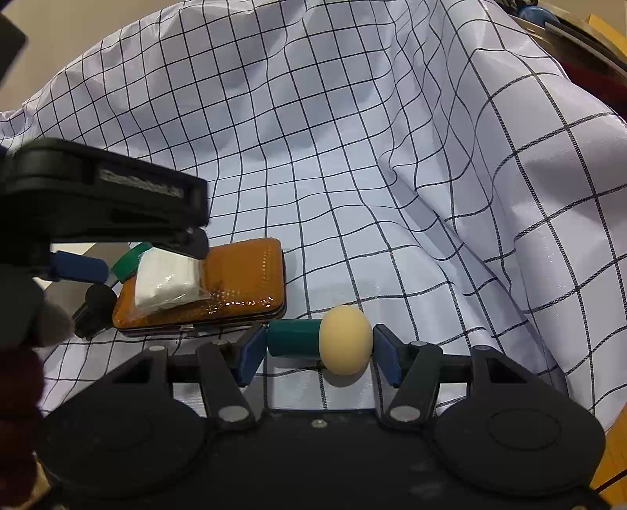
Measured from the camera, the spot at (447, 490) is 3.4 centimeters away.
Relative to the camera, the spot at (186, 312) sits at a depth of 19.0 centimeters.
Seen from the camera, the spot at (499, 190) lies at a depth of 14.2 centimeters.
